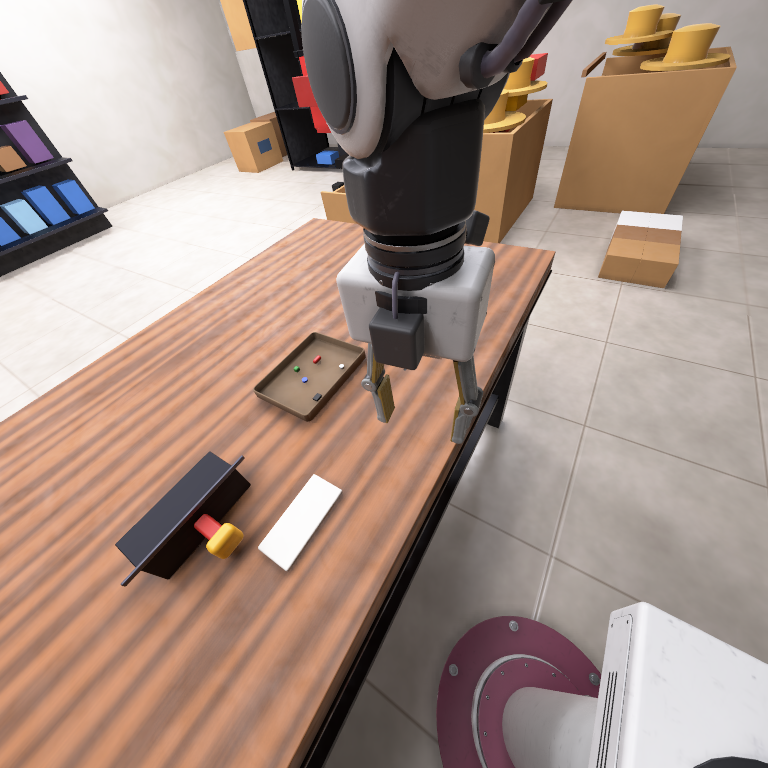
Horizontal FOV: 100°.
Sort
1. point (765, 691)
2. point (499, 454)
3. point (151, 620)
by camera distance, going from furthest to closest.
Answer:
point (499, 454), point (151, 620), point (765, 691)

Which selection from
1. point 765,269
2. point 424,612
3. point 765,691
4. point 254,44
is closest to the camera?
point 765,691

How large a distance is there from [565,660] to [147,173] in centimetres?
686.6

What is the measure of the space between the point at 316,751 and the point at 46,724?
0.61m

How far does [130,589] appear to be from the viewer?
45.3cm

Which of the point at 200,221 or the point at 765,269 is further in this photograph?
the point at 200,221

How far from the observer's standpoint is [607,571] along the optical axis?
3.481 ft

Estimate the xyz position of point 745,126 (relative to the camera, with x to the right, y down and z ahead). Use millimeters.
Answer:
(3528, -2513, 3148)

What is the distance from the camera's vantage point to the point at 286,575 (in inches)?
17.33

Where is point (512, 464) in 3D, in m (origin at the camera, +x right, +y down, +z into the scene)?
(0.535, 0.335, 1.343)

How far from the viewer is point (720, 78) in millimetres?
1961

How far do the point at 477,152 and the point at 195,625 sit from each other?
0.57 metres

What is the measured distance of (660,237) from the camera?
2.05 m

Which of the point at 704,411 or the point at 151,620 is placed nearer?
the point at 151,620

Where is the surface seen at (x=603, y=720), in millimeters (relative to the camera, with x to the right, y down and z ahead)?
(202, 309, 296)

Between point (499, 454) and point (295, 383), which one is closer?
point (295, 383)

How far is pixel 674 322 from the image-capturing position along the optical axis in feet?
5.80

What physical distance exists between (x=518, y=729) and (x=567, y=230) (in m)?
2.98

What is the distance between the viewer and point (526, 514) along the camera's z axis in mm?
1208

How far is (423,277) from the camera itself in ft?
0.63

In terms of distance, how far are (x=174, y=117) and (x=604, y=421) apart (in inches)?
269.34

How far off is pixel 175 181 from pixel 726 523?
7.06 meters

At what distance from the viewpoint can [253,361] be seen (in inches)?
29.36
